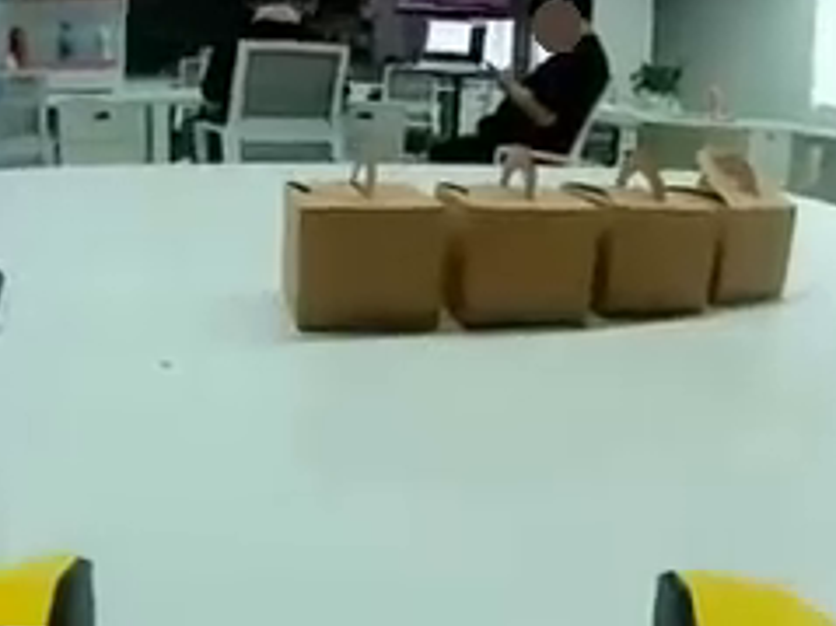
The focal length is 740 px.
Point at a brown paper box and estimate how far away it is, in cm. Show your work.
Pixel: (365, 246)
Edge pixels: (285, 257), (442, 257)
Apparent size = 442 − 285 = 157 px
True size ≈ 10.3 cm
Distance from the camera = focal length × true size / apparent size = 740 × 10.3 / 157 = 48.5 cm
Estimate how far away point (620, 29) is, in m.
6.104
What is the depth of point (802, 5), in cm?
504.1
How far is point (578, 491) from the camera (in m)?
0.299
